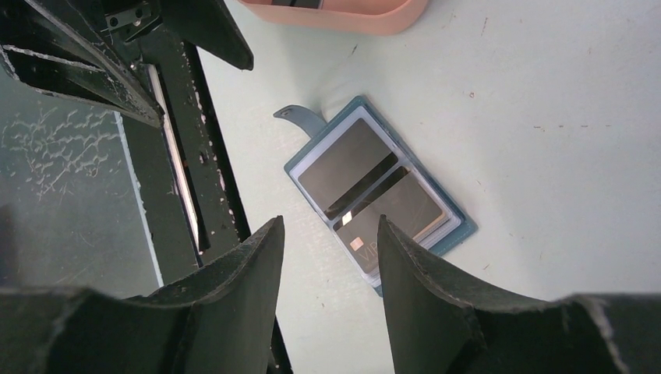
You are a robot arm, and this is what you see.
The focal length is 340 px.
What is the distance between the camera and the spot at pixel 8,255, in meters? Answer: 0.499 meters
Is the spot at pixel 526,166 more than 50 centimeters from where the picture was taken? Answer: no
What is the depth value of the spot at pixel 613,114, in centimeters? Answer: 24.8 centimeters
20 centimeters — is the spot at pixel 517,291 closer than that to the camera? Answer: no
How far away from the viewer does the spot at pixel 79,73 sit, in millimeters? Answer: 179 millimeters
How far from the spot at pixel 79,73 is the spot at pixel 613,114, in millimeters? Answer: 352 millimeters
